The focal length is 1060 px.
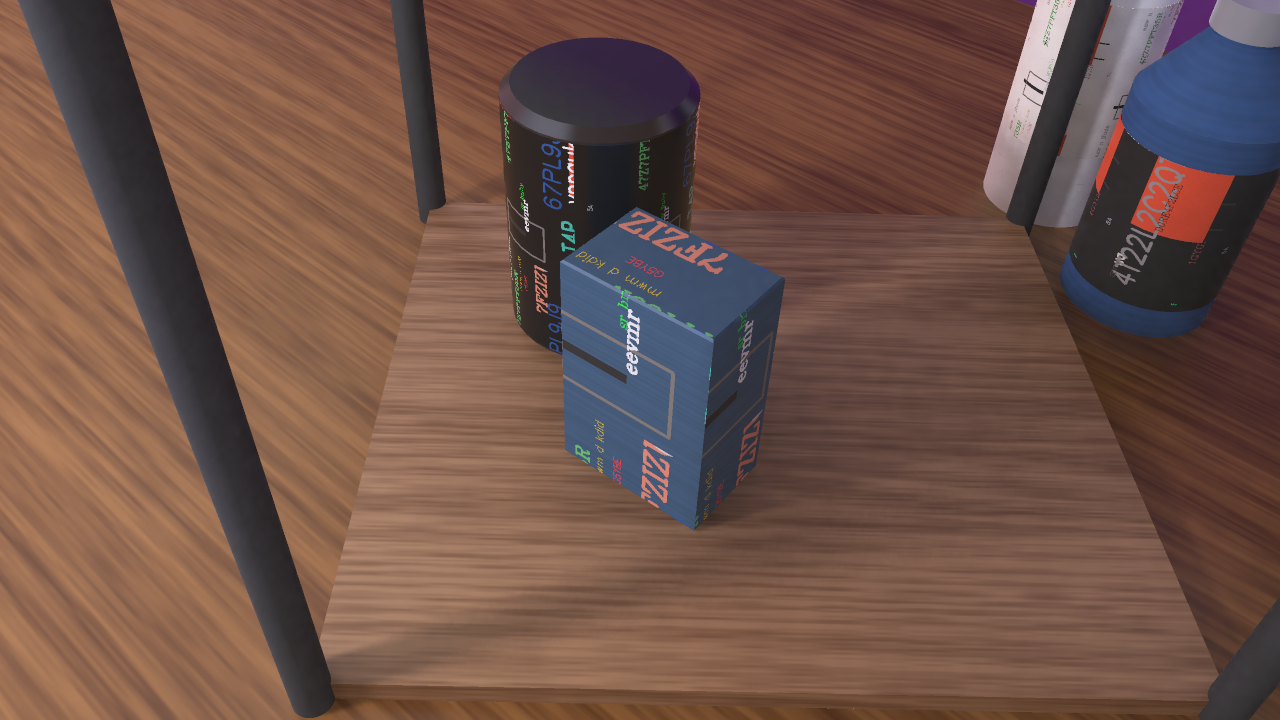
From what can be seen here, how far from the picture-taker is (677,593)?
35.7 centimetres

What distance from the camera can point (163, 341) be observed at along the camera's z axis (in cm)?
22.2

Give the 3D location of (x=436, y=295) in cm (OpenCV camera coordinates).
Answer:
(-8.9, -2.8, 46.6)

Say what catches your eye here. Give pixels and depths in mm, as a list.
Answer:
- can [589,157]: 366 mm
- box [666,362]: 333 mm

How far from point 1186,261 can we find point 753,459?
0.209 metres

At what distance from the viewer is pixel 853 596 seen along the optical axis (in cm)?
35.8

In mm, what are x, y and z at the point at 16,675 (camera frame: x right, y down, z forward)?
(-198, 100, 338)

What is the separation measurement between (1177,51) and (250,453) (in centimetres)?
38.0

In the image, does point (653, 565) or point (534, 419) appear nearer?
point (653, 565)

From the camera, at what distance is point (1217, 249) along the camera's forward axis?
441mm

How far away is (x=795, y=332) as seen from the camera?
17.91 inches

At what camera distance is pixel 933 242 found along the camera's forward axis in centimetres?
50.5

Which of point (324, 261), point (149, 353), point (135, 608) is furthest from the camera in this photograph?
point (324, 261)

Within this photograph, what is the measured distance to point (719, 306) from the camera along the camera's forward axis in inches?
12.78

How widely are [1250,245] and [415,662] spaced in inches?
17.56

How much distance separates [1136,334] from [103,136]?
42.7 centimetres

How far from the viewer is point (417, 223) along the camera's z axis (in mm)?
519

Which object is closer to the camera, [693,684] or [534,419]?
[693,684]
